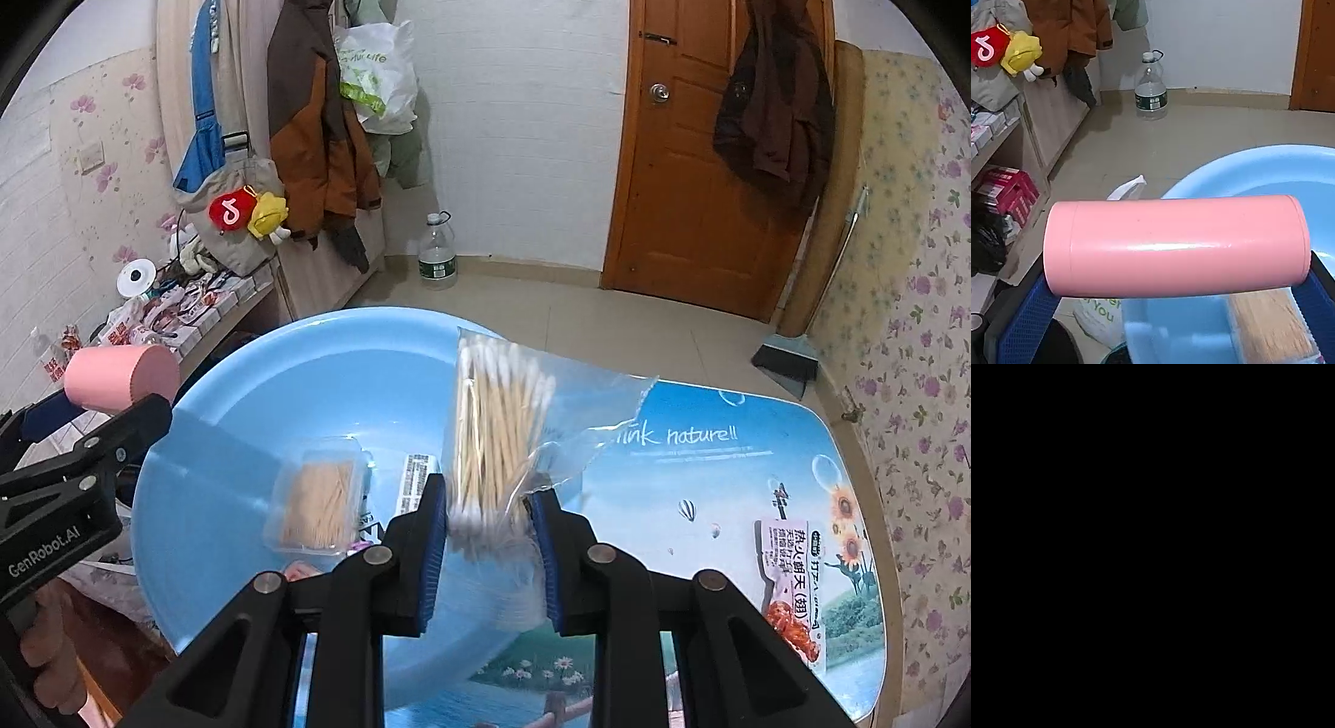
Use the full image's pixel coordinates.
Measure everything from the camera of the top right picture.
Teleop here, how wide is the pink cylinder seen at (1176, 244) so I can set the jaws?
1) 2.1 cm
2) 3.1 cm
2
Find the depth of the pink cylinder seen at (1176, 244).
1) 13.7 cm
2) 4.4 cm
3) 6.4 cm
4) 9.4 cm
4
